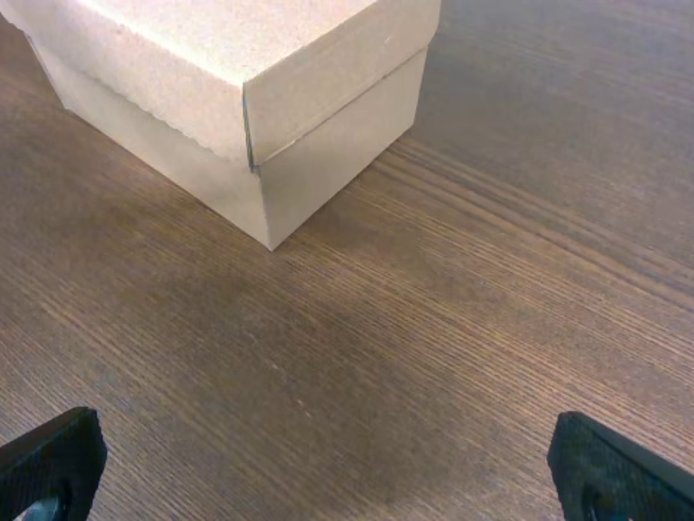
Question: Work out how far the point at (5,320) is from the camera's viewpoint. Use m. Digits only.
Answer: 0.217

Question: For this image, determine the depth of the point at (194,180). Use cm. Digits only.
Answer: 24.8

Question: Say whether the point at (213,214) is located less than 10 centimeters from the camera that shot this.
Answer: no

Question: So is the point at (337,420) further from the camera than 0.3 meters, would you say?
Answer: no

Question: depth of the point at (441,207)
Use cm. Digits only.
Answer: 26.8

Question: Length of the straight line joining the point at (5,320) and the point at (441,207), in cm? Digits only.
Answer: 23.1

